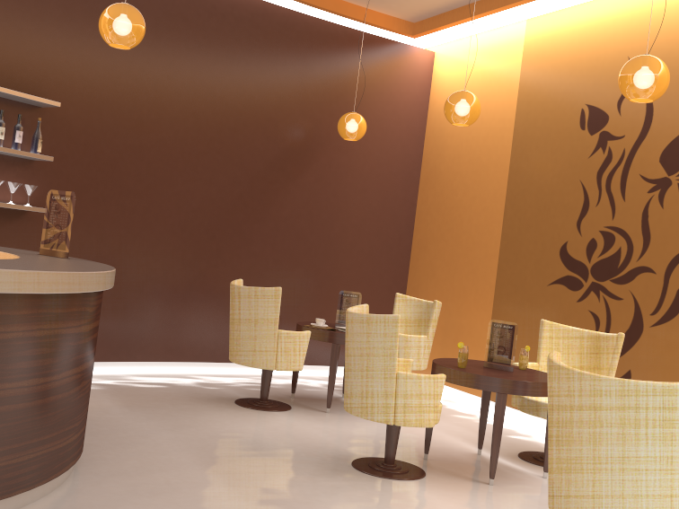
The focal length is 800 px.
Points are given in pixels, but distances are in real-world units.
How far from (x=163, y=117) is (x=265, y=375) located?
264cm

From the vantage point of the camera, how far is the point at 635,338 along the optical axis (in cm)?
639

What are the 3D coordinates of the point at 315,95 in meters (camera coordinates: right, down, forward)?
(-0.25, -1.70, 8.45)

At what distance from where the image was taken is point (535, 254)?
24.5 feet

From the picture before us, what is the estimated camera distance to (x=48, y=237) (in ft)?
16.2

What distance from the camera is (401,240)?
915 cm

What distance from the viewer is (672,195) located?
622 cm

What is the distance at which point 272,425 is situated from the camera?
5961 millimetres

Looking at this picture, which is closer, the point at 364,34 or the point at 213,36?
the point at 213,36

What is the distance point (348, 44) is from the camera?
28.3ft

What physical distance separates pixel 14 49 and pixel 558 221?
16.0 feet

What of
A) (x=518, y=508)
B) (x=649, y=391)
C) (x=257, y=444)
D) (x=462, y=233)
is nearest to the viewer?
(x=649, y=391)

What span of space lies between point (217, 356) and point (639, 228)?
4143 mm

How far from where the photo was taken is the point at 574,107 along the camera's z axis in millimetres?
7218

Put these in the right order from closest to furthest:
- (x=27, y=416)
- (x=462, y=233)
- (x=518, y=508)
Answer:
(x=27, y=416), (x=518, y=508), (x=462, y=233)

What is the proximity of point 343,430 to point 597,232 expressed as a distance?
275cm

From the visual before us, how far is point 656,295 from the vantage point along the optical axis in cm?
626

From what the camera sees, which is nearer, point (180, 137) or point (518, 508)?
point (518, 508)

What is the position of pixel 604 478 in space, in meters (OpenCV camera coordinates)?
(1.03, 0.87, 3.15)

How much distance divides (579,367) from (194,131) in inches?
162

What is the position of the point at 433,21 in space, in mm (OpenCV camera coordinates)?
(1010, -2515, 8541)

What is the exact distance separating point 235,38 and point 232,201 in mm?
1627

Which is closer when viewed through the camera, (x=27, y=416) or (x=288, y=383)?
(x=27, y=416)
